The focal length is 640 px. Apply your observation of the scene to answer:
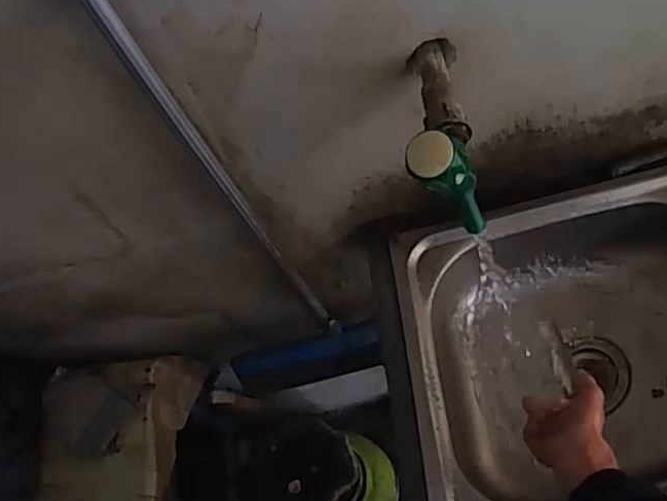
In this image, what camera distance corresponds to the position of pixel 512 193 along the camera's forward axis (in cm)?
77.2

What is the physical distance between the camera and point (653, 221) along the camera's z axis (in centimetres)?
79.2

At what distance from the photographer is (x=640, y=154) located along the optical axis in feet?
2.378

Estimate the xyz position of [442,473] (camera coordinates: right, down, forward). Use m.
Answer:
(0.114, 0.239, 0.642)

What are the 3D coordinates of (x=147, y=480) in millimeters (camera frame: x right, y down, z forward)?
(-319, 395, 1007)

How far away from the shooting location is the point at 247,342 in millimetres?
1051

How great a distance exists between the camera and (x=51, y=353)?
1.039 m

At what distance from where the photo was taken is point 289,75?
2.008 feet

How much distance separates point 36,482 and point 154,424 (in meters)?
0.265

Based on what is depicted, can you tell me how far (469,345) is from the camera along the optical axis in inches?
31.64

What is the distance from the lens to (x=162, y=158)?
65.6 cm

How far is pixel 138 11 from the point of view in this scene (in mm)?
499

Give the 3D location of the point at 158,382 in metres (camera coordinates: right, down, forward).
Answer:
(-0.313, 0.236, 1.091)
